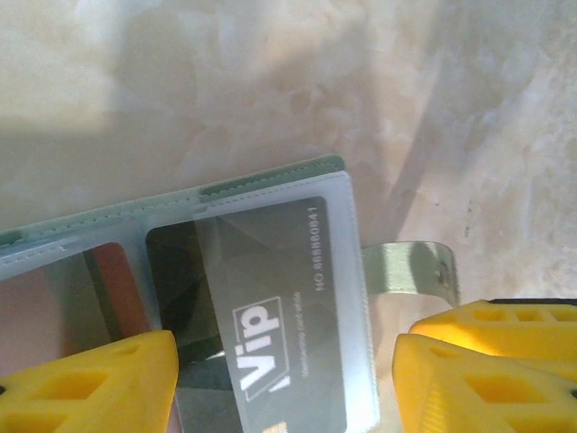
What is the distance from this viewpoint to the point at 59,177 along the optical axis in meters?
0.089

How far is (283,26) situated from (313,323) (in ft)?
0.324

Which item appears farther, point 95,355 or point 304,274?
point 304,274

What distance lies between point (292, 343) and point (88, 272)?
2.47 inches

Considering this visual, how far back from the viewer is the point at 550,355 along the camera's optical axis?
0.117 metres

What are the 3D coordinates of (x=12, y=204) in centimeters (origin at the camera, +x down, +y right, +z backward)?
(-0.3, -6.4, -8.4)

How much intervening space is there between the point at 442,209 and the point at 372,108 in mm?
70

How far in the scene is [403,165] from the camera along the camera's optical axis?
0.167 metres

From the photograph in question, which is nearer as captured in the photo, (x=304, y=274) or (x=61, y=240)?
(x=61, y=240)

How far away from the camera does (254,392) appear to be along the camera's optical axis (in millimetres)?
112

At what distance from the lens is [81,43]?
9.0 centimetres

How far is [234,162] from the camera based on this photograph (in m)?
0.117

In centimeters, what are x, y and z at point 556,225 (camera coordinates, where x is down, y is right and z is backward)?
(0.7, 20.3, -28.2)

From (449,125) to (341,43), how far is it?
0.260 feet

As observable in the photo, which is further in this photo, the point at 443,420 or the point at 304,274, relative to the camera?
the point at 304,274

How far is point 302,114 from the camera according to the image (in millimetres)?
131

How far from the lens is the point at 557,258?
28.7 centimetres

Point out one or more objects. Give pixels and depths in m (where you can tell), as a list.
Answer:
- dark grey VIP card [271, 308]: 0.111 m
- clear sleeve [350, 270]
- reddish card [113, 288]: 0.090 m
- green snap strap [411, 270]
